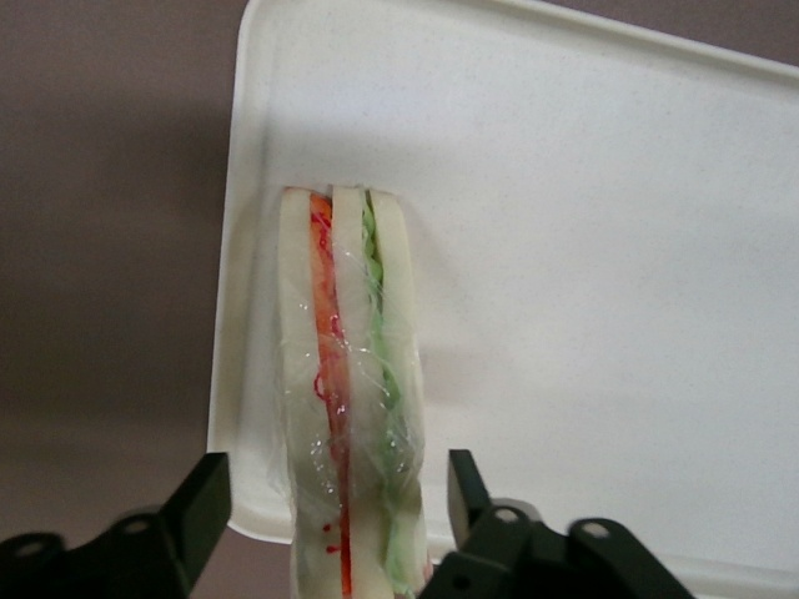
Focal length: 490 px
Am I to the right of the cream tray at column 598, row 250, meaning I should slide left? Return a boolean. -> False
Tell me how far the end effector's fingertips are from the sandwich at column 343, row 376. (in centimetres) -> 3.0 cm.
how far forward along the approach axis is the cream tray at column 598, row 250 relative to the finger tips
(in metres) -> 0.069 m.
